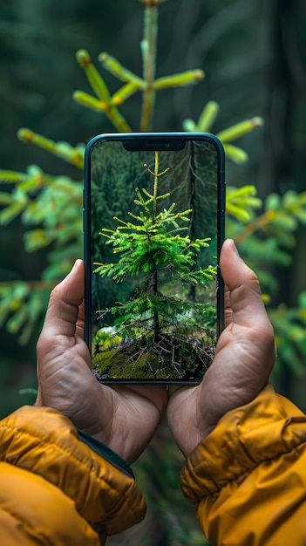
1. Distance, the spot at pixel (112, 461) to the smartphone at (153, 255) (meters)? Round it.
~0.12 m
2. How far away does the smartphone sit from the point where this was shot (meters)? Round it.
Estimated at 0.48 m.
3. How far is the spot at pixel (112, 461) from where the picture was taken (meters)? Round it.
It's 0.44 m away.
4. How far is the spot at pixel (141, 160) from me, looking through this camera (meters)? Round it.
About 0.49 m from the camera.
